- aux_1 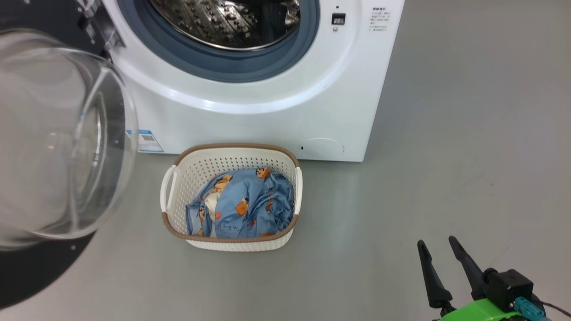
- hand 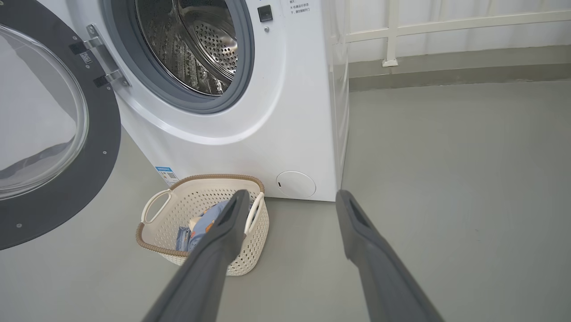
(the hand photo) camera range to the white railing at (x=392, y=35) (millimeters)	994
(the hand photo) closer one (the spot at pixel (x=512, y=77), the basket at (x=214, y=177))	basket at (x=214, y=177)
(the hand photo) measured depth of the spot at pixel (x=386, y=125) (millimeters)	819
